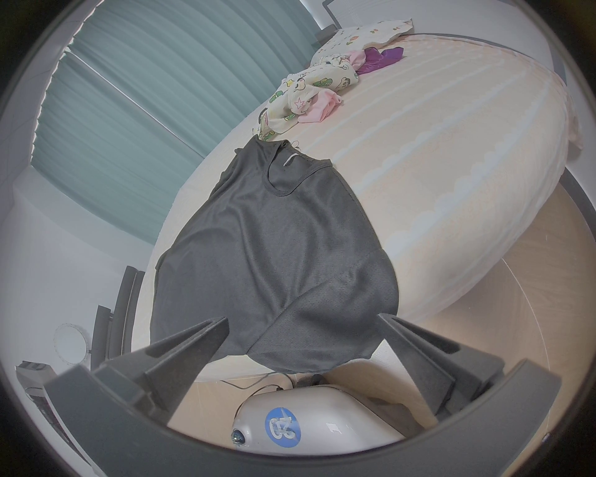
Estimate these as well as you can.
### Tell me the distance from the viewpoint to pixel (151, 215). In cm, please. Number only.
170.2

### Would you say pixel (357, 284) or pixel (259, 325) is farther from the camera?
pixel (259, 325)

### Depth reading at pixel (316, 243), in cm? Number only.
16.0

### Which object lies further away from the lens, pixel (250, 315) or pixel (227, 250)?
pixel (227, 250)

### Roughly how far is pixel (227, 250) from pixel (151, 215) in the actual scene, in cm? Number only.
239.6

